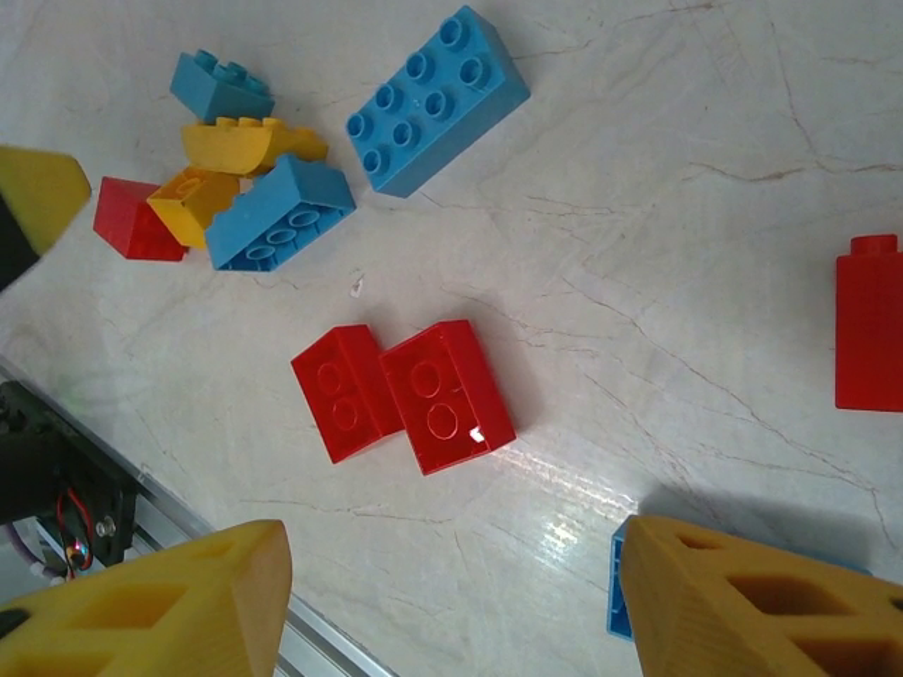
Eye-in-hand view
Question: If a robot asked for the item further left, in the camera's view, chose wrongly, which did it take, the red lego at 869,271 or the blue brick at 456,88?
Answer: the red lego

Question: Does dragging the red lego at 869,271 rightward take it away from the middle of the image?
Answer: yes

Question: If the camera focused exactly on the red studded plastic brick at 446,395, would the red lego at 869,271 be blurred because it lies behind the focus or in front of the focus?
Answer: in front of the focus

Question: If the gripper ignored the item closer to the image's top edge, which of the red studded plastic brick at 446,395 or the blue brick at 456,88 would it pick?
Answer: the red studded plastic brick

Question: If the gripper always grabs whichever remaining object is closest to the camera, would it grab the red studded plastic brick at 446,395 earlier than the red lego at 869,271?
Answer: no

